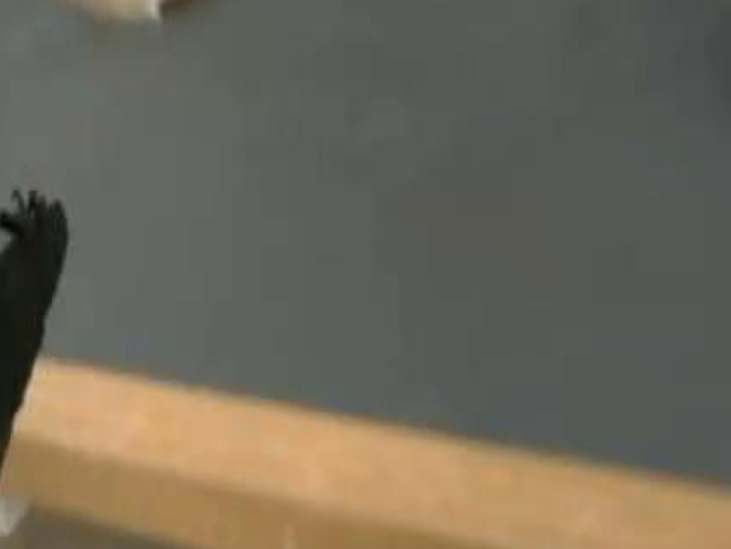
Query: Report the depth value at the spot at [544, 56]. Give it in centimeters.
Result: Roughly 35.8 cm.
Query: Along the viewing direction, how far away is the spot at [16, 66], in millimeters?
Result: Roughly 409 mm.
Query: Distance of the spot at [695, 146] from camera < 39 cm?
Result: Yes.
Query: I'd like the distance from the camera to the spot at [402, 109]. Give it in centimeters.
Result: Roughly 33.3 cm.
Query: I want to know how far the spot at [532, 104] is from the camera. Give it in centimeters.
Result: Roughly 32.5 cm.
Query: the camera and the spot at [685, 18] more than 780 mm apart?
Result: No.
